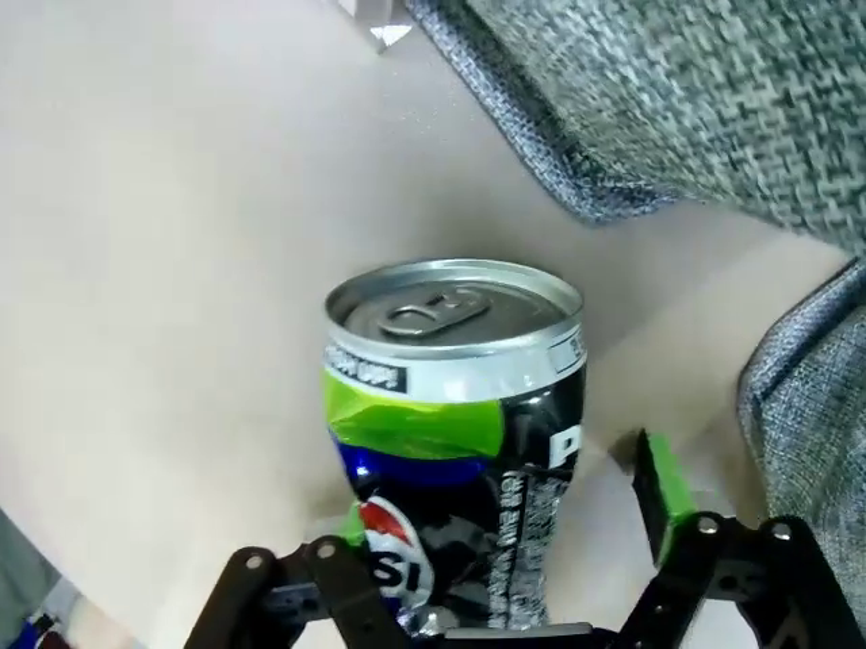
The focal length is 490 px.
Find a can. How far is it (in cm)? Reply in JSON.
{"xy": [455, 357], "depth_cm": 7.2}
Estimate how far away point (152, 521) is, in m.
0.168
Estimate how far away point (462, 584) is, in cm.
9.5
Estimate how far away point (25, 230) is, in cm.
12.4
